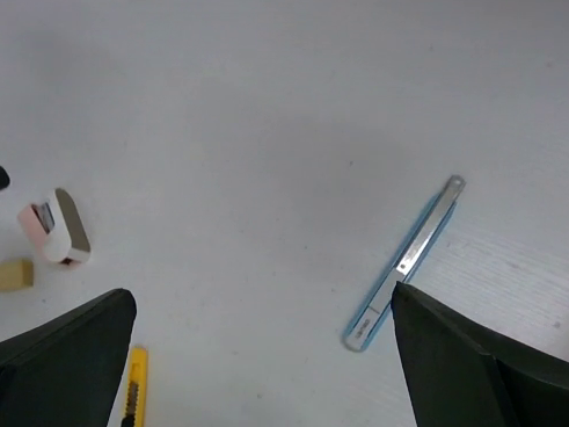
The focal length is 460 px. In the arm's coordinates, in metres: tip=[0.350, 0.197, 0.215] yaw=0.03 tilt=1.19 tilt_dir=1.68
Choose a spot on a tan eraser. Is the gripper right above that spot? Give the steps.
Tan eraser: pixel (9, 275)
Where the gripper would land: (324, 344)
Offset right in the picture ~ -0.252 m
Offset up in the picture ~ 0.061 m
Picture right, in the arm's axes = (cos(yaw), sin(yaw)) = (cos(0.03), sin(0.03)) = (1.000, 0.030)
Picture up, in the arm's axes = (-sin(yaw), cos(yaw)) = (-0.030, 1.000)
Move = offset right * picture right + offset up * picture up = -0.252 * (1.000, 0.030) + 0.061 * (-0.030, 1.000) = (-0.254, 0.053) m
New position = tip + move = (0.350, 0.197) + (-0.254, 0.053) = (0.096, 0.250) m
Distance to move = sqrt((-0.254)**2 + 0.053**2) = 0.259 m
Lined up (within 0.02 m)? 0.259 >= 0.02, so no
